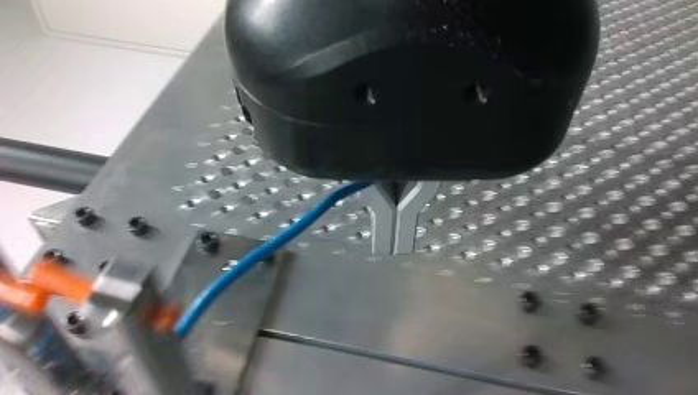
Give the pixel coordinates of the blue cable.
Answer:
(272, 246)

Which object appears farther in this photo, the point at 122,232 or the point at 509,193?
the point at 509,193

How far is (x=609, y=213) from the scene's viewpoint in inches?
12.16

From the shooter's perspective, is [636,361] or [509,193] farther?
[509,193]

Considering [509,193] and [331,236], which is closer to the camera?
[331,236]

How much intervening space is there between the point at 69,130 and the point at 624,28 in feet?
4.373

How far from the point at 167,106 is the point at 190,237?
0.398ft

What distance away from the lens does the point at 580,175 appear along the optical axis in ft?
1.081

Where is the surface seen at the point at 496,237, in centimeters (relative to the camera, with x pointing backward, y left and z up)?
(-28.9, -8.3, -1.7)

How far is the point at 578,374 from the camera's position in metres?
0.238

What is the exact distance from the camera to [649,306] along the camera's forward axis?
26.5cm

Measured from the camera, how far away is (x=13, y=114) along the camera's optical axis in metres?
1.365

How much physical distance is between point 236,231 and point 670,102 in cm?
34.7

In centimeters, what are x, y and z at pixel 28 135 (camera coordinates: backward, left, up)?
(-131.5, 84.9, 19.1)

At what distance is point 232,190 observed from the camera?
29.9 centimetres

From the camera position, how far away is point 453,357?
0.782ft

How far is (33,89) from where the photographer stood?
144.4 centimetres

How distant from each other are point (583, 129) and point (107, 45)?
164.2 centimetres
